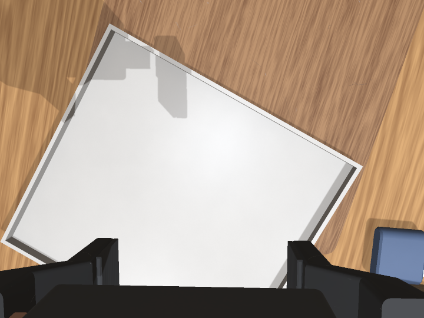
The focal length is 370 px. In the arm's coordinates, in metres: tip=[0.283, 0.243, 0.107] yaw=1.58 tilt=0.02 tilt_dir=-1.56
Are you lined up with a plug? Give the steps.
Plug: at (398, 254)
Spot straight below the gripper: (217, 198)
Error right in the image ~ 0.136 m
Error up in the image ~ -0.037 m
Image right, in the arm's axes = (cos(yaw), sin(yaw)) = (cos(1.58), sin(1.58)) = (-0.009, 1.000)
Image up, in the arm's axes = (-sin(yaw), cos(yaw)) = (-1.000, -0.009)
Move = error right * image right + error up * image up = 0.136 * (-0.009, 1.000) + (-0.037) * (-1.000, -0.009) = (0.036, 0.136) m
Target = tip + move = (0.283, 0.243) + (0.036, 0.136) = (0.319, 0.379) m
Length of the move = sqrt(0.036**2 + 0.136**2) = 0.141 m
Lined up (within 0.02 m)? 0.141 >= 0.02, so no
